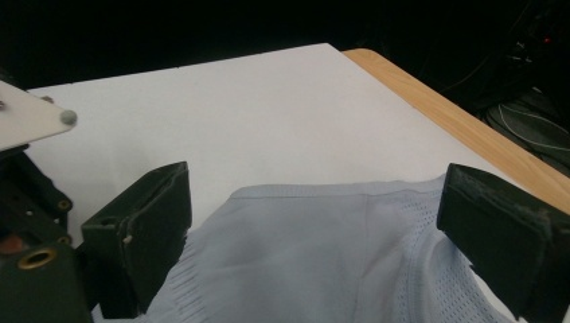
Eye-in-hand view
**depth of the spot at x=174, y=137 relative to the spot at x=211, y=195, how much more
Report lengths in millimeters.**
46 mm

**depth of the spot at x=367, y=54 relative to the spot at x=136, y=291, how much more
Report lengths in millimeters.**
463 mm

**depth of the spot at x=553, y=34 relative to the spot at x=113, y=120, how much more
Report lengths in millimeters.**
1168 mm

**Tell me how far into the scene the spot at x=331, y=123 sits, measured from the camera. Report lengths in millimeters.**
340 mm

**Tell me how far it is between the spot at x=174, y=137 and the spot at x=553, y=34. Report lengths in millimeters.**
1988 mm

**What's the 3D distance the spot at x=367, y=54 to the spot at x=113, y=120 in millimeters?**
423 mm

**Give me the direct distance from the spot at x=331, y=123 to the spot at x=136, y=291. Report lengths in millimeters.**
298 mm

